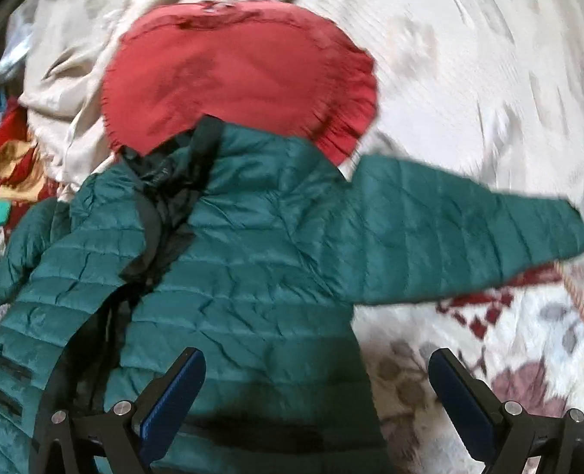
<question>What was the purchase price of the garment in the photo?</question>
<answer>The photo cannot show that.</answer>
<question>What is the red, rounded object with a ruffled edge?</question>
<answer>It appears to be a cushion.</answer>
<question>Estimate the camera's range to the floral bedspread located at [527, 357]. Report lengths in cm.</question>
<answer>18.1 cm</answer>
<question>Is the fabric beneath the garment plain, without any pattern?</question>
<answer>No, it has a floral pattern.</answer>
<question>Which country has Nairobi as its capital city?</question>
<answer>Nairobi is the capital city of Kenya.</answer>
